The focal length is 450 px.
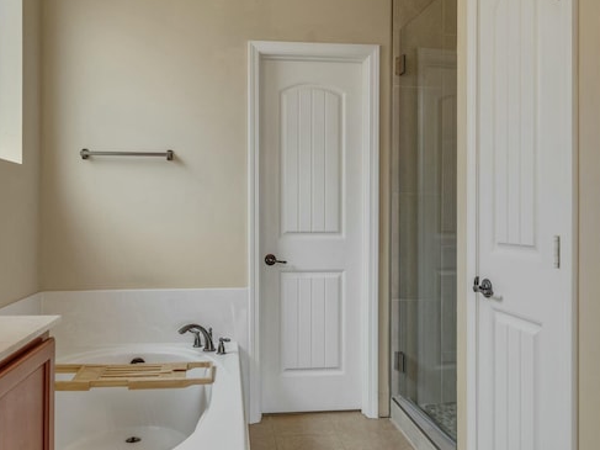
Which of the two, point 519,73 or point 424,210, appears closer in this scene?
point 519,73

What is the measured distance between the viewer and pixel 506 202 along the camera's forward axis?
1509mm

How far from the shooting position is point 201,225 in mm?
2448

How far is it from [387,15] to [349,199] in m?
1.08

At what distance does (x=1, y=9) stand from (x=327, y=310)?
7.34ft

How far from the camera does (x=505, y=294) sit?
5.00ft

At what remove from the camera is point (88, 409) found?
1946mm

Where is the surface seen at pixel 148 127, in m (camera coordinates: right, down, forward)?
(-0.82, -0.53, 2.39)

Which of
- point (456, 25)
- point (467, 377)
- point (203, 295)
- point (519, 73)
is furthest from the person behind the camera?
point (203, 295)

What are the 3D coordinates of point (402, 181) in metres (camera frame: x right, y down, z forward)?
(0.57, -0.24, 2.54)

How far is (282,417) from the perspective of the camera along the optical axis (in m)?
2.57

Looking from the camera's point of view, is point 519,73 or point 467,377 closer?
point 519,73

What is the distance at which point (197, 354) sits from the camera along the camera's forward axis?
231 cm

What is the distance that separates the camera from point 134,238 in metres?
2.39

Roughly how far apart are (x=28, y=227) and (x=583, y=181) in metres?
2.32

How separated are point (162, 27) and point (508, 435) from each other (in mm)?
2434

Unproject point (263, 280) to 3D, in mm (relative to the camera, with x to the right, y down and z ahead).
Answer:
(-214, 317, 2564)

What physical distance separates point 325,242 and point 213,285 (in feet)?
2.24

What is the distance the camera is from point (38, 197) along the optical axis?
2300 millimetres

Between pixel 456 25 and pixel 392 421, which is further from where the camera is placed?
pixel 392 421

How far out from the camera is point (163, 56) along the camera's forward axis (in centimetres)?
239

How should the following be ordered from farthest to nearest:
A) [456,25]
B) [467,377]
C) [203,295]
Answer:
[203,295]
[456,25]
[467,377]

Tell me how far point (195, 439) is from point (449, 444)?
3.81ft
